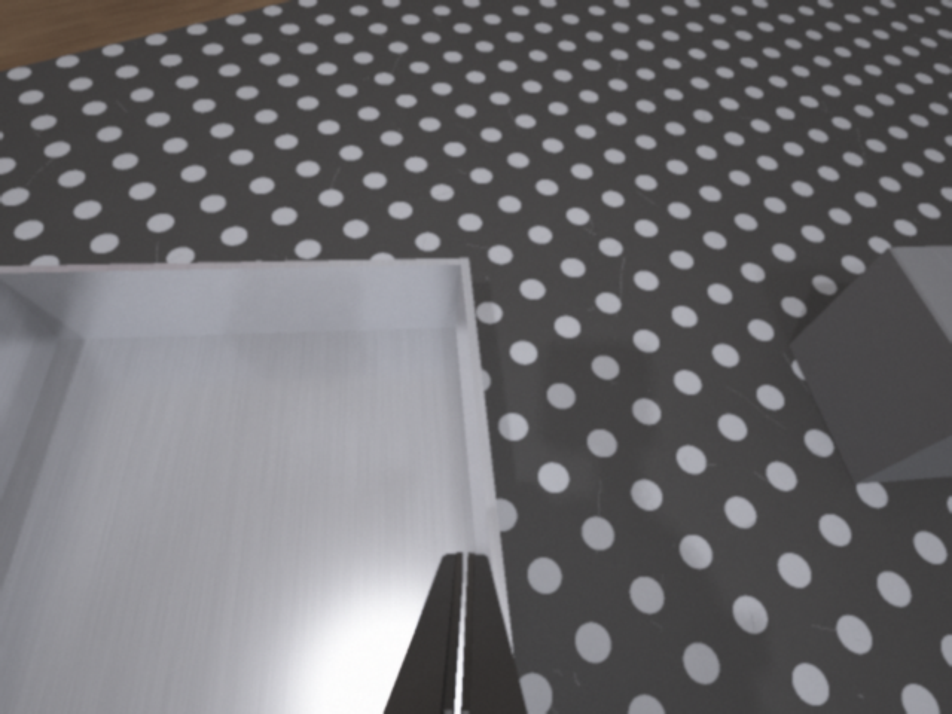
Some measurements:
To line the gripper up with the cube, it should move 13.4 centimetres to the right and 0.9 centimetres up.
To line the gripper up with point x=734, y=49, it should move 15.8 centimetres to the right and 14.8 centimetres up.
To line the gripper up with point x=888, y=583, it should move 13.3 centimetres to the right and 5.7 centimetres down.
To line the gripper up with point x=934, y=391, it should move 13.6 centimetres to the right and 0.7 centimetres up.
